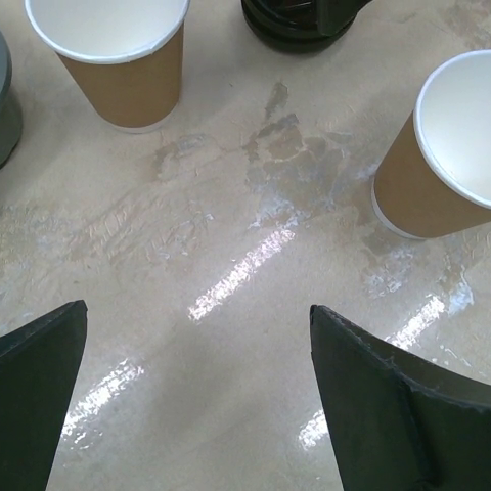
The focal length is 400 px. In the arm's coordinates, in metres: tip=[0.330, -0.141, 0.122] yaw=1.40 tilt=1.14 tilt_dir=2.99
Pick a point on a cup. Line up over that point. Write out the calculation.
Cup: at (458, 169)
Spot straight below the gripper: (210, 338)
Gap right in the image ~ 0.120 m
Gap up in the image ~ 0.069 m
Image right, in the arm's axes = (cos(yaw), sin(yaw)) = (cos(1.40), sin(1.40)) = (0.170, 0.985)
Image up, in the arm's axes = (-sin(yaw), cos(yaw)) = (-0.985, 0.170)
Move = gap right * image right + gap up * image up = 0.120 * (0.170, 0.985) + 0.069 * (-0.985, 0.170) = (-0.048, 0.130) m
Target = tip + move = (0.330, -0.141) + (-0.048, 0.130) = (0.282, -0.011) m
Distance to move = sqrt((-0.048)**2 + 0.130**2) = 0.139 m
Lined up already (within 0.02 m)? 0.139 >= 0.02, so no
